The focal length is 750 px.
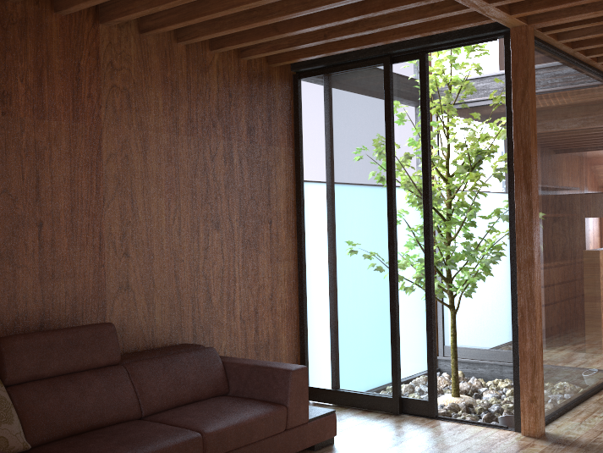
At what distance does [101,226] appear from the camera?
3.87 meters

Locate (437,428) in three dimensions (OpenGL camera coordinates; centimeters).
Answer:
(80, -119, -444)

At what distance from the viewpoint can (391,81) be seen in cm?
478

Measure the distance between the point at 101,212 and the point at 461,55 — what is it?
4.05 metres

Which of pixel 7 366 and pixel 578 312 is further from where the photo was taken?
pixel 578 312

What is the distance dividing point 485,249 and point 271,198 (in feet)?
6.04

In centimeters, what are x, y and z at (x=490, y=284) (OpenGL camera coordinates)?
(164, -51, -659)

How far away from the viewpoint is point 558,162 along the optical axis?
15.9 feet

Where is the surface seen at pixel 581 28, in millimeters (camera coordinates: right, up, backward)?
(1669, 1182, -4554)

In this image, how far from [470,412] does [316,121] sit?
2327 millimetres

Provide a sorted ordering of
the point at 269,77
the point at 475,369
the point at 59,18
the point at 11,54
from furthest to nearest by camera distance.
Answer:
the point at 475,369 > the point at 269,77 > the point at 59,18 > the point at 11,54

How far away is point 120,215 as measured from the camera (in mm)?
3973

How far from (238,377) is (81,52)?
6.22 ft

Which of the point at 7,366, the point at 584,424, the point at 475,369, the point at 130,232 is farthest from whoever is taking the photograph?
the point at 475,369

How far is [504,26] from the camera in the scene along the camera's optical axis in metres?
4.31

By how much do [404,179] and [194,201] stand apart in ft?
4.41

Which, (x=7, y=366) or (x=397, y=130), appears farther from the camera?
(x=397, y=130)

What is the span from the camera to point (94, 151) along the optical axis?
384 centimetres

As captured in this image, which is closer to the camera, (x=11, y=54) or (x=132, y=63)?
(x=11, y=54)

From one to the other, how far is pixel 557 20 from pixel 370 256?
1.79 m

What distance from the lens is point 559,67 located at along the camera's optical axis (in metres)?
4.90

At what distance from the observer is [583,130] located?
529cm

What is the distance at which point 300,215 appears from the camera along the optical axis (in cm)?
520
